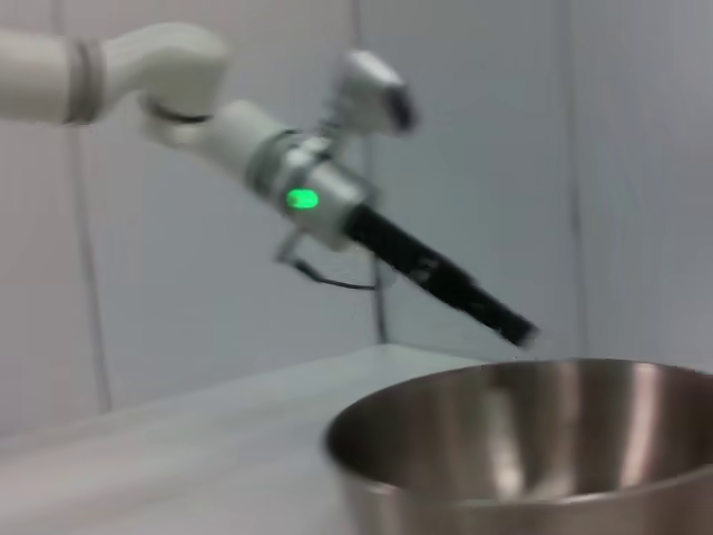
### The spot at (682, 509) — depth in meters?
0.277

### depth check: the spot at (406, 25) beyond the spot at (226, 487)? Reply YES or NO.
YES.

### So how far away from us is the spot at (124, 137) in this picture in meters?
0.847

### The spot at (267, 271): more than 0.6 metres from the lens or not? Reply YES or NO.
YES.

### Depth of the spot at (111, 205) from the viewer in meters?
0.844

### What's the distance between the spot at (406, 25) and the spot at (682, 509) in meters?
0.754

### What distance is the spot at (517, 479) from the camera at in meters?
0.424

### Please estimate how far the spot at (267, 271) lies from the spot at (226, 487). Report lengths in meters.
0.445

